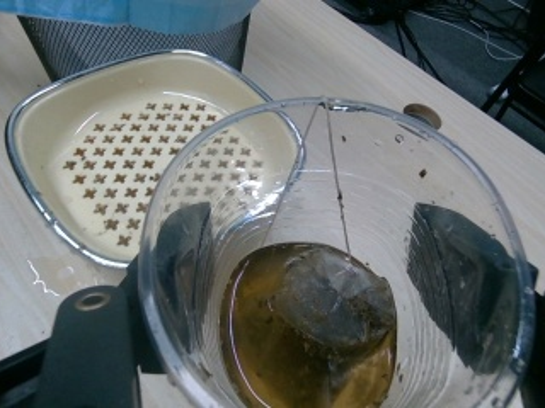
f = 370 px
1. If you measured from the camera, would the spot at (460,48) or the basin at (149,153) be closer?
The basin at (149,153)
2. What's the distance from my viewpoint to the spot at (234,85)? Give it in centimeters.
25.2 cm
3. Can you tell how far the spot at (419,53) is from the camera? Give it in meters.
1.722 m
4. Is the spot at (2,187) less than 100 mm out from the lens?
Nope
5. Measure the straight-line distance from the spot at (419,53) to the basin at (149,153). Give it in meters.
1.810 m
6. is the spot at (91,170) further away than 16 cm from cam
Yep
